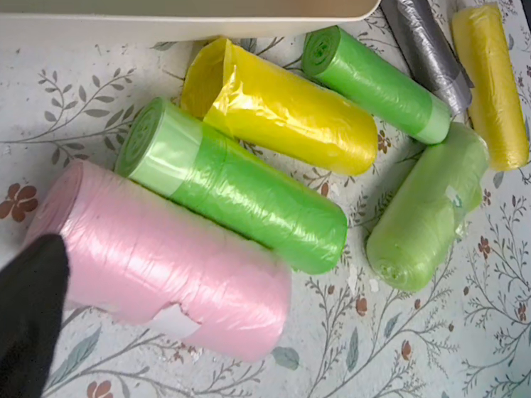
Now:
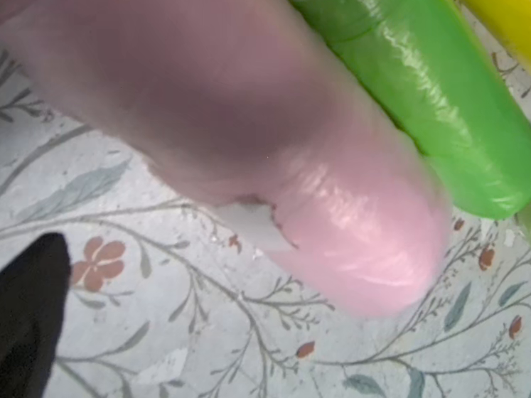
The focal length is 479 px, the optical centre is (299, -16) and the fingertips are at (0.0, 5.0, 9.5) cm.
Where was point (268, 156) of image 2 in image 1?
[170, 279]
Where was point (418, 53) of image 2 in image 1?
[239, 194]
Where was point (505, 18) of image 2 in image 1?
[294, 150]
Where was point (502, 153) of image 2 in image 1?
[313, 227]
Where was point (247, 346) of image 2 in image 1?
out of view
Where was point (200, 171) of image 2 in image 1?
[138, 303]
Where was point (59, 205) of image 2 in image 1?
[67, 370]
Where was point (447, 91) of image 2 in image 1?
[264, 206]
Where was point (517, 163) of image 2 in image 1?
[325, 230]
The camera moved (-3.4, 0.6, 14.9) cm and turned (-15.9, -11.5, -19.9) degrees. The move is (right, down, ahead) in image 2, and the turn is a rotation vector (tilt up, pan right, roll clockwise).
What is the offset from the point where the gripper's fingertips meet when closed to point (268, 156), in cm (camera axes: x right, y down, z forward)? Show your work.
Match in image 1: (170, 279)
Lens distortion: small, but non-square pixels can throw off triangulation
Estimated depth ≈ 10.4 cm
Right of the camera ≈ -0.7 cm
Down from the camera ≈ 3.5 cm
From the fingertips = (right, down, depth) − fingertips = (-0.7, 3.5, 10.4) − (0.0, 5.0, 9.5) = (-0.7, -1.5, 0.9) cm
Between the fingers? maybe
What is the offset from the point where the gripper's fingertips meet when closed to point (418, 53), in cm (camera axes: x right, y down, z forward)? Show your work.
Match in image 1: (239, 194)
Lens distortion: small
Corrected for the turn = (239, 194) rotated by (15.9, 11.5, 19.9) degrees = (295, 36)
Disparity in x = 295 − 418 = -123 px
Pixels from centre = 295 − 299 = -4 px
Depth = (focal length × move right − pixels from centre × move ahead) / disparity = (479 × (-3.4) − (-4) × 14.9) / (-123) = (-1628.6 − (-59.6)) / (-123) = -1569 / (-123) = 12.8 cm
Right of the camera = (x − centre x) × depth / focal length = (418 − 299) × 12.8 / 479 = 3.2 cm
Down from the camera = (y − centre y) × depth / focal length = (53 − (-16)) × 12.8 / 479 = 1.8 cm
From the fingertips = (right, down, depth) − fingertips = (3.2, 1.8, 12.8) − (0.0, 5.0, 9.5) = (3.2, -3.2, 3.3) cm
Between the fingers? no
